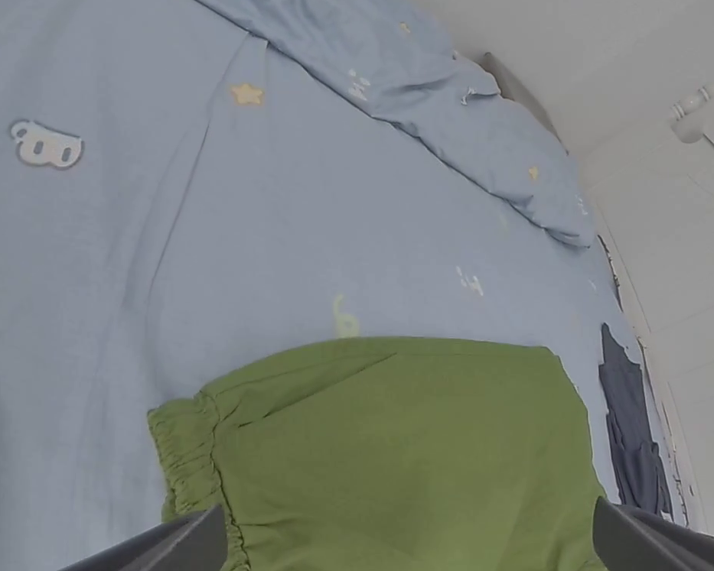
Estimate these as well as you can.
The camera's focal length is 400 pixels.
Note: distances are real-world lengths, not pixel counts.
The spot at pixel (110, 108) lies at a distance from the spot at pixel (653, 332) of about 1.16 metres.
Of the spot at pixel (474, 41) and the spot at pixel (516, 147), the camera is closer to the spot at pixel (516, 147).
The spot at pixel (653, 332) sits 0.86 metres from the camera.
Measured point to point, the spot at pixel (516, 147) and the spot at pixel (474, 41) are 1.00 metres apart.
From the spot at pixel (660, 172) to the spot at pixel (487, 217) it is 0.85 metres.
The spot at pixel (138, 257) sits 0.22 metres from the camera.
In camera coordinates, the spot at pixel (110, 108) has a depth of 0.25 metres.
